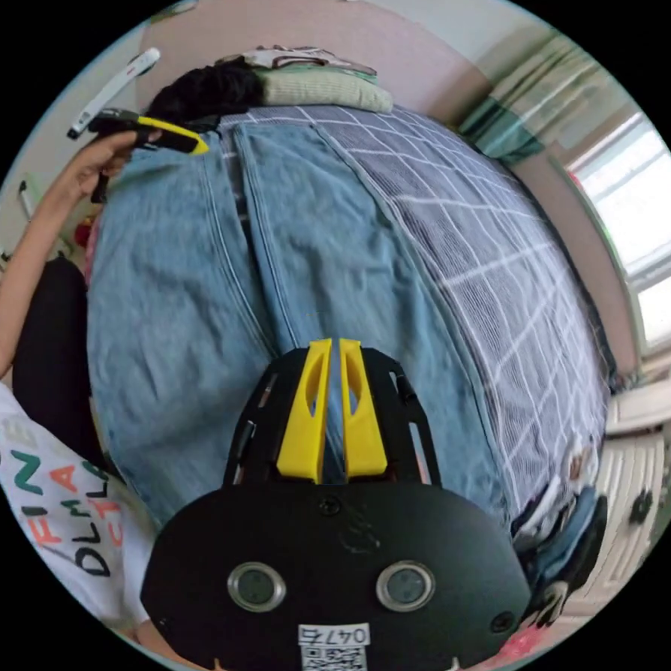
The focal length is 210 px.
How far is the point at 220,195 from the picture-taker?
0.777ft

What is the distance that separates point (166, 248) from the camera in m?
0.20

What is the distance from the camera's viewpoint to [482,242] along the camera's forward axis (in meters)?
0.43

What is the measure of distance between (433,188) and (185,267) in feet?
1.82

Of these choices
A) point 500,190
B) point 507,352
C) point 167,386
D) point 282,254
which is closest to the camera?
point 167,386

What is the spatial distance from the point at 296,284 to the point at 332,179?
23.2 cm

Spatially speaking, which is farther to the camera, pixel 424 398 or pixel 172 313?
pixel 424 398

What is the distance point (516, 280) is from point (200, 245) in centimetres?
70.9

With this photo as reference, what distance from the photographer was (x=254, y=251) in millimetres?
232

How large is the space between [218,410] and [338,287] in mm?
191

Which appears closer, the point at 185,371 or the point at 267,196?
the point at 185,371

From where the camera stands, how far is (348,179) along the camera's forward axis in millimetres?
330

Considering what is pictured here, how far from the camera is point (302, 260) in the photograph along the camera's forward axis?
9.73 inches

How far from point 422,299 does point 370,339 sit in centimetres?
11.5

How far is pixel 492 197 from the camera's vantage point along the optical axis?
59.1 cm

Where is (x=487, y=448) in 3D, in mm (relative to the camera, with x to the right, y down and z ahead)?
(257, 189, 268)

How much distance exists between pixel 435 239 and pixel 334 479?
1.390 ft

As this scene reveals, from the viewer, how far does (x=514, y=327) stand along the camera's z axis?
0.39 meters

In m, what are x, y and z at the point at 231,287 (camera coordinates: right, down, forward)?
(-0.114, -0.054, 0.214)

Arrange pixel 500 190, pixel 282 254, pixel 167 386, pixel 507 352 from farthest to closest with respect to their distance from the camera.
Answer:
pixel 500 190
pixel 507 352
pixel 282 254
pixel 167 386

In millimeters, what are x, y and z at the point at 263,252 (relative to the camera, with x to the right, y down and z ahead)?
(-86, -99, 234)

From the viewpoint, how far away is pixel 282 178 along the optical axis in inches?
10.97

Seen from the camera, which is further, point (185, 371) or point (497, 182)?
point (497, 182)
